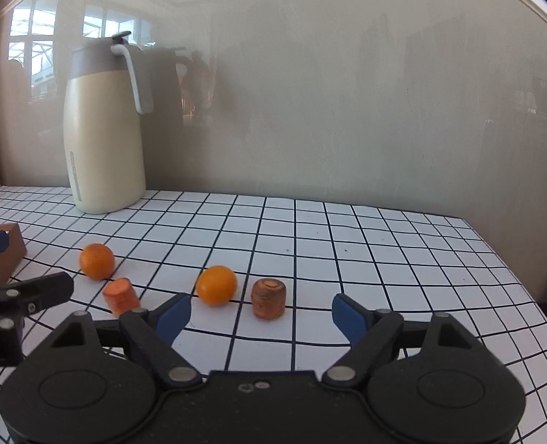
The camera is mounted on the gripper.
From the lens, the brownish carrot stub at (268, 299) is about 0.203 meters away.
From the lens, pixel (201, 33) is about 0.352 meters away.
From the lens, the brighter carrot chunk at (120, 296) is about 0.189 meters away.
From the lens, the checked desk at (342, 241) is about 0.334 meters away.
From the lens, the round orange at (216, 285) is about 0.210 meters away.
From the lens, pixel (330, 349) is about 0.188 meters away.
